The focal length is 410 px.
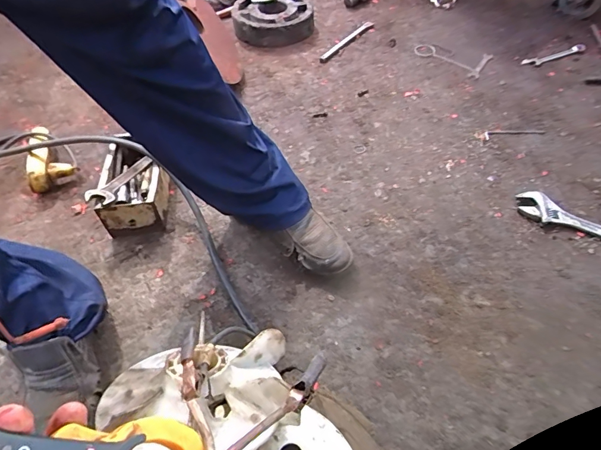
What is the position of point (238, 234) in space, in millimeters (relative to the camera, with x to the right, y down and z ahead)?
(-115, 17, 774)

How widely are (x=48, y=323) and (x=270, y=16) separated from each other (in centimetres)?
103.0

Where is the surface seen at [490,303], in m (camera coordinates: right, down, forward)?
(0.315, 0.129, 0.665)

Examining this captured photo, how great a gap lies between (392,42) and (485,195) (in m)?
0.650

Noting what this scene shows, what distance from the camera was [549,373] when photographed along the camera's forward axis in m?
0.586

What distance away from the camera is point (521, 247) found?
0.730 metres

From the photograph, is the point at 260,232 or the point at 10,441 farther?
the point at 260,232

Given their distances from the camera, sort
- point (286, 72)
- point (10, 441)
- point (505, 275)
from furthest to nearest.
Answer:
point (286, 72)
point (505, 275)
point (10, 441)

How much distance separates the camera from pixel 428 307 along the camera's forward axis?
662 millimetres

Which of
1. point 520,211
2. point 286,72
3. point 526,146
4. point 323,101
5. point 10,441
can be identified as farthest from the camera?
point 286,72

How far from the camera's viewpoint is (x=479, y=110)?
3.262 ft

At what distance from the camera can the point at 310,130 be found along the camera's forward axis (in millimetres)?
971

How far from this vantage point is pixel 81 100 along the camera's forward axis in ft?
3.544

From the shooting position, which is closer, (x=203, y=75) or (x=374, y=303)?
(x=203, y=75)

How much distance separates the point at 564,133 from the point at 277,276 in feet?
2.403

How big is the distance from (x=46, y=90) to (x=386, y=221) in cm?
97.4

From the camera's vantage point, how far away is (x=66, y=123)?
103.4cm

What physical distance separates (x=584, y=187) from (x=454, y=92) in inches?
14.66

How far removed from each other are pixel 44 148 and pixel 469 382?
92.1 cm

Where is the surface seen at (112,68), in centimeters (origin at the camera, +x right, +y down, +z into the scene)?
(-23.3, -19.5, 52.2)

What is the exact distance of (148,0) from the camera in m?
0.466

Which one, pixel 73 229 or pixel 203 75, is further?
pixel 73 229

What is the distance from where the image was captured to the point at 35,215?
33.01 inches
